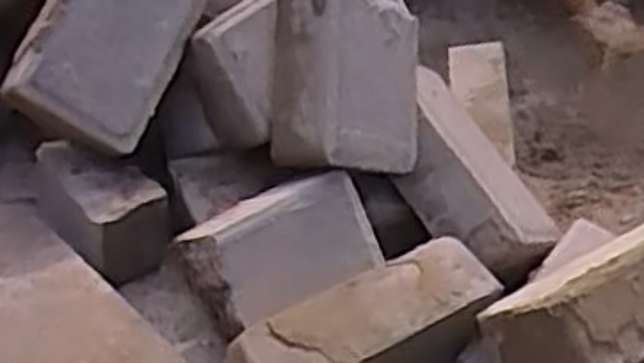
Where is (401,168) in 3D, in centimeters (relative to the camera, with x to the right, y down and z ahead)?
(6.2, -1.0, 83.6)

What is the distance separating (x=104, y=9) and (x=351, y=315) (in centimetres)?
29.7

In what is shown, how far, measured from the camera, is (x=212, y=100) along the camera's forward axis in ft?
2.80

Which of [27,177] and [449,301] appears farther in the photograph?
[27,177]

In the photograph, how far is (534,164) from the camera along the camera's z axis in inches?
44.29

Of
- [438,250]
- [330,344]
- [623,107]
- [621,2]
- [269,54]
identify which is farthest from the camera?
[621,2]

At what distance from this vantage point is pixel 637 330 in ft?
2.31

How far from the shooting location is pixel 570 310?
68.6 centimetres

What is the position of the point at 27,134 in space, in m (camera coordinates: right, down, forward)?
(-0.264, -0.042, 0.935)

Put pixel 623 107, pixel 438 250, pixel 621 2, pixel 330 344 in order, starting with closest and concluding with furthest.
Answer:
1. pixel 330 344
2. pixel 438 250
3. pixel 623 107
4. pixel 621 2

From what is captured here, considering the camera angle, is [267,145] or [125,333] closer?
[125,333]

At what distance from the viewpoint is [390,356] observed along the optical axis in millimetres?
743

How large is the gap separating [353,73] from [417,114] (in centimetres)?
9.7

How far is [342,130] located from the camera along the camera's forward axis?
0.79 metres

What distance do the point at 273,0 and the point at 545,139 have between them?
1.391 feet

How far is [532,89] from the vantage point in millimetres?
1219

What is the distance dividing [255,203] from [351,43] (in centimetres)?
14.2

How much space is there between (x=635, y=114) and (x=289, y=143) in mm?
525

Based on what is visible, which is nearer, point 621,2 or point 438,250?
point 438,250

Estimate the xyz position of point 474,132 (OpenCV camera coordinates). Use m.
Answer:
(0.136, -0.044, 0.951)

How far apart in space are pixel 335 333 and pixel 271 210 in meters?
0.12

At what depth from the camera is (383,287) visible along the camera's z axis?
763 mm

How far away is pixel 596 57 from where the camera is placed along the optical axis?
1.29 m
